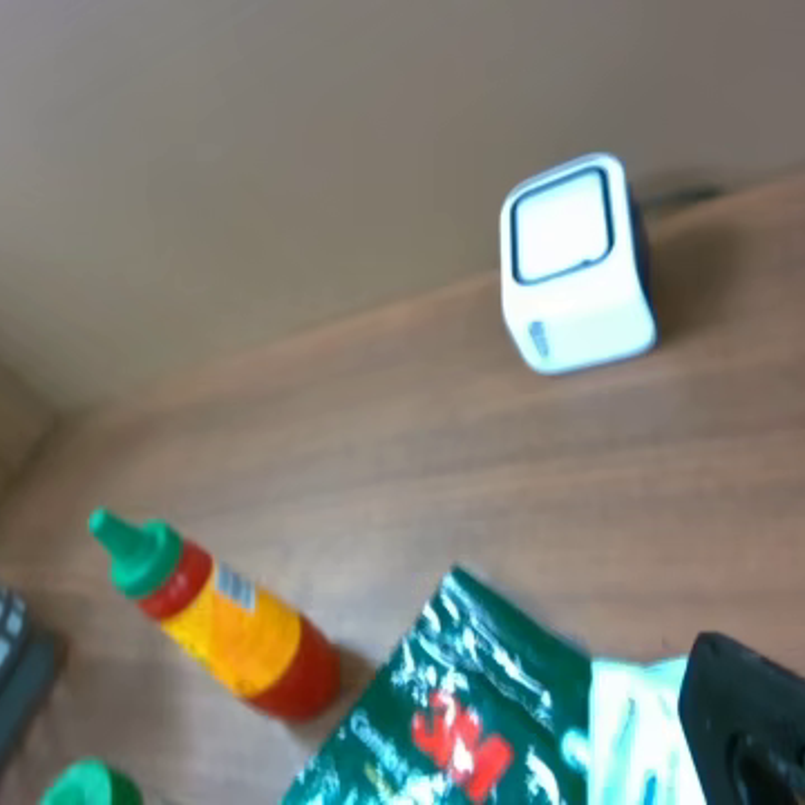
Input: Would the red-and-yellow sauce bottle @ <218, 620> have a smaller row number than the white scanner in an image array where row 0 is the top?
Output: no
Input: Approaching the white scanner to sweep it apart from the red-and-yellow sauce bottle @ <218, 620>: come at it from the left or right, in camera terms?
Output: left
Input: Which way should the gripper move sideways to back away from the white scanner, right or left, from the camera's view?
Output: left
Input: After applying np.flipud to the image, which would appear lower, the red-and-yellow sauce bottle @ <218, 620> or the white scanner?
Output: the white scanner
